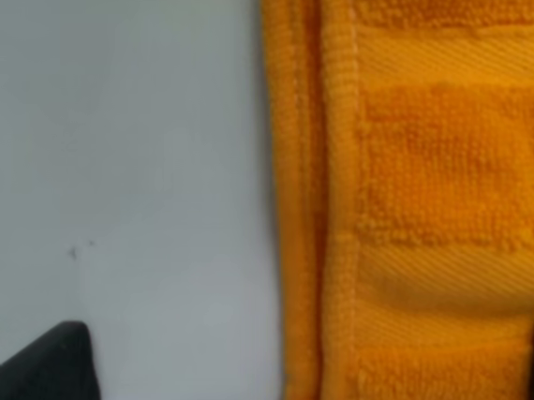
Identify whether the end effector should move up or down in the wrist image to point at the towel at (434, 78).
I'd say up.
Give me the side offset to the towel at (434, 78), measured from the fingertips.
0.021 meters right.
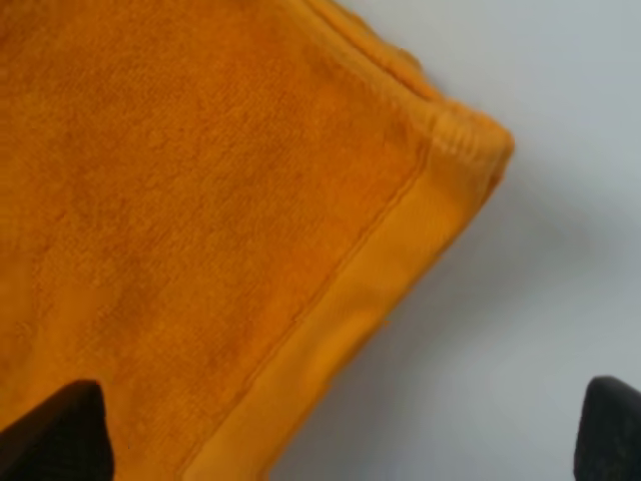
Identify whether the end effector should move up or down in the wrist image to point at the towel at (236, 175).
I'd say up.
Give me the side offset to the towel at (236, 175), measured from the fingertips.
0.026 meters left.
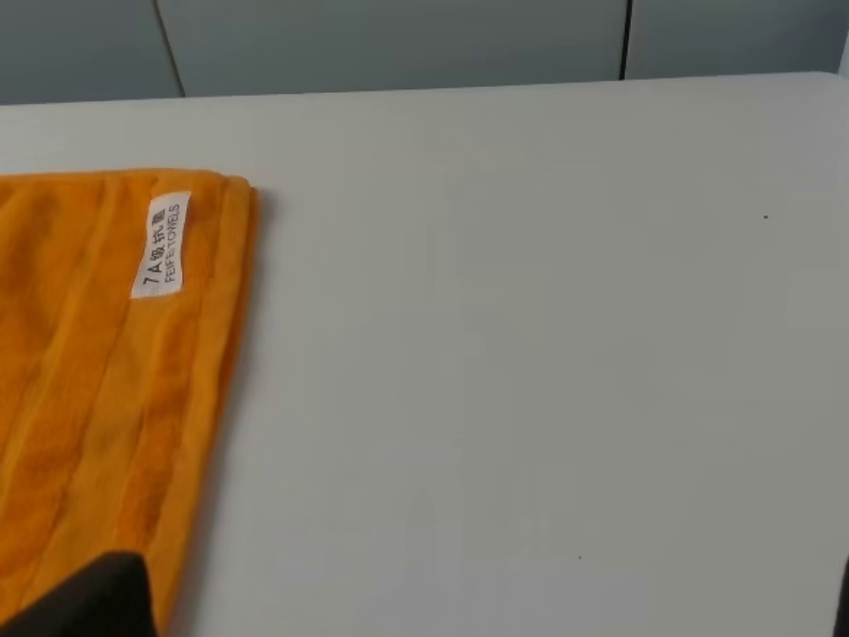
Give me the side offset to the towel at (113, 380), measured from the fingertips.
0.171 meters left.
